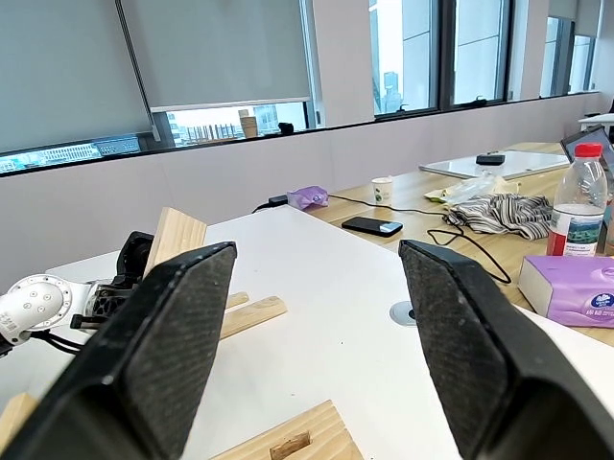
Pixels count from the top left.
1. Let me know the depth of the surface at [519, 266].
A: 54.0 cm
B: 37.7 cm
A: 54.0 cm
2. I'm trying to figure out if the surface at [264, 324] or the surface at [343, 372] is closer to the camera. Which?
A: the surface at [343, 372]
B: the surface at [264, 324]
A: the surface at [343, 372]
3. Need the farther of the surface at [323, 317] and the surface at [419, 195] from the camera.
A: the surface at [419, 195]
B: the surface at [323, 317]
A: the surface at [419, 195]
